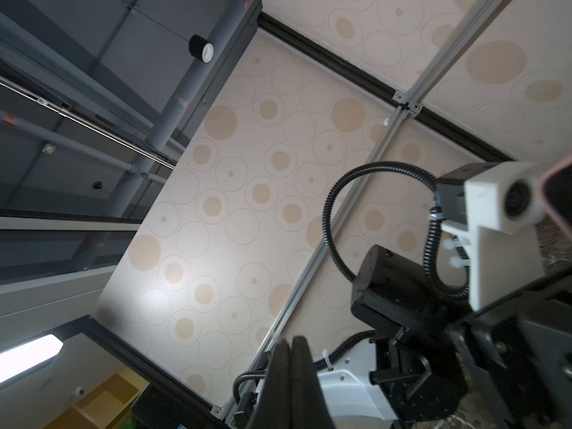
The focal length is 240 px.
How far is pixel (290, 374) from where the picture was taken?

about 7.3 centimeters

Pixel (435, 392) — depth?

about 21.2 centimeters

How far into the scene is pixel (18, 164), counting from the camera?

about 213.6 centimeters

